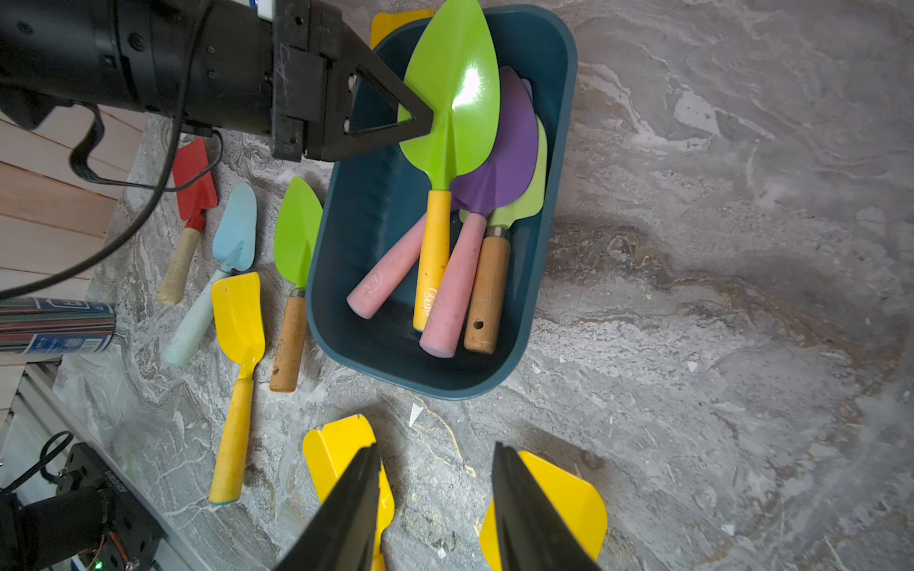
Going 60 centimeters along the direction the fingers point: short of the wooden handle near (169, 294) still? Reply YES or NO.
NO.
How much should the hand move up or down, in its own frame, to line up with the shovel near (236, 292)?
The TCP, moving up or down in the gripper's own frame to center on the shovel near (236, 292), needs to go 7 centimeters down.
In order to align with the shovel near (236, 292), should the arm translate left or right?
Left.
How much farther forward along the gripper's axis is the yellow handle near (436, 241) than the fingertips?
16 centimeters.
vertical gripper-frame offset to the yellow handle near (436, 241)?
Up 1 centimeter.
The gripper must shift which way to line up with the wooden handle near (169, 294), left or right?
Left.
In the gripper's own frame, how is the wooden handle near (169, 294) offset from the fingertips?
Shift 29 centimeters to the left, 8 centimeters down and 24 centimeters forward.
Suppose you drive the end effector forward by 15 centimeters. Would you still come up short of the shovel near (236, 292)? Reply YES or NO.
YES.
